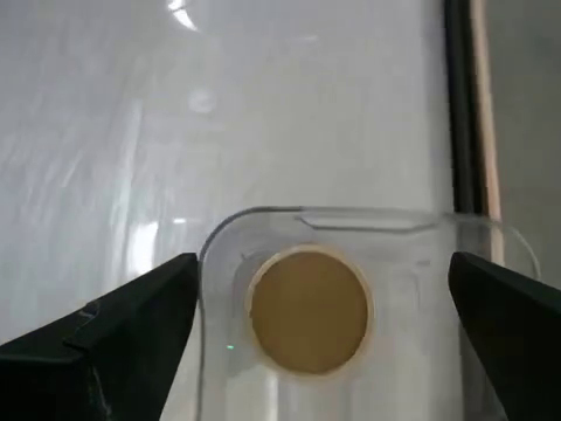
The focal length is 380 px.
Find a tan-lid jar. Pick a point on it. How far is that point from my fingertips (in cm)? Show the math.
Where the fingertips would meet: at (333, 274), depth ≈ 10.9 cm
Tan-lid jar: at (310, 309), depth ≈ 16.7 cm
Ahead = object depth - fingertip depth = 16.7 - 10.9 = 5.8 cm
Right of the fingertips ≈ -0.4 cm
Down from the fingertips ≈ 2.5 cm
Total distance = √(ahead² + right² + down²) = √(5.8² + (-0.4)² + 2.5²) = 6.3 cm
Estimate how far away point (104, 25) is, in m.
0.300
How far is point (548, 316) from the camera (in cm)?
7.2
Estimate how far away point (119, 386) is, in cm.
6.6
